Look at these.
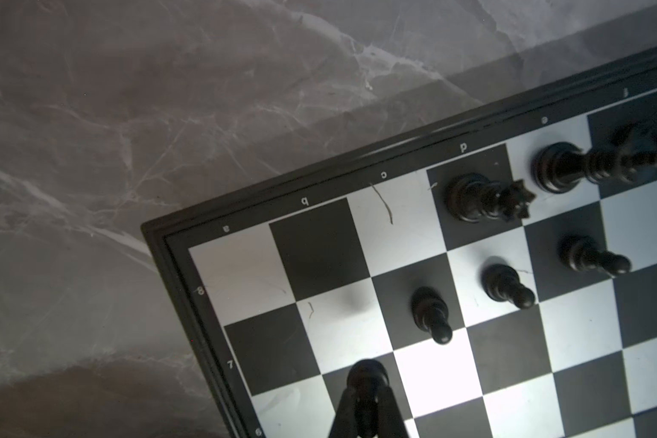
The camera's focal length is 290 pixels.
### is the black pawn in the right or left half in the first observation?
right

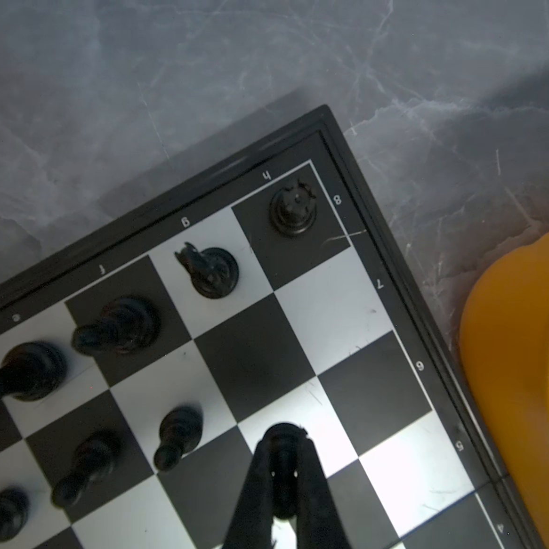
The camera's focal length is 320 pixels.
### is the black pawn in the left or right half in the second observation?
left

